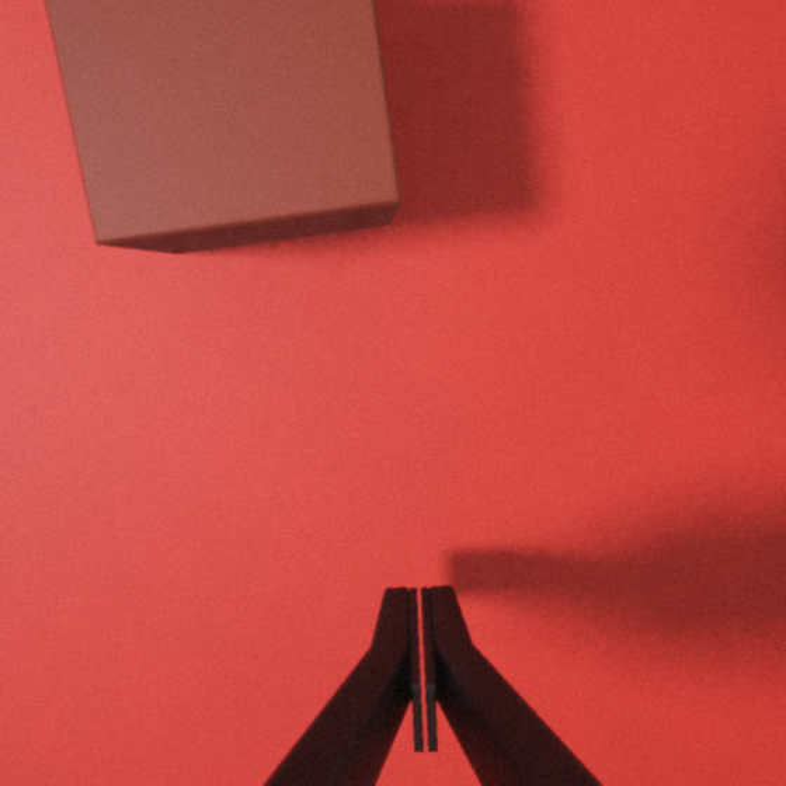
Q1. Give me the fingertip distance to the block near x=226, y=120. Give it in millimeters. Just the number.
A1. 101

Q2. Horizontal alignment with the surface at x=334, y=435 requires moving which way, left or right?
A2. left

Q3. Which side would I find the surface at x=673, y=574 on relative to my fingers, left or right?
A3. right

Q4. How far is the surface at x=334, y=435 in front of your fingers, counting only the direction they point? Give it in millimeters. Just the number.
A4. 19

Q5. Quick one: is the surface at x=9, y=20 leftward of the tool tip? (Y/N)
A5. Y

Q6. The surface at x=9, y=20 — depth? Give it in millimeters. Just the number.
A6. 134

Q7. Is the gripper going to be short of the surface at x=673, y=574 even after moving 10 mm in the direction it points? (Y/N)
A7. Y

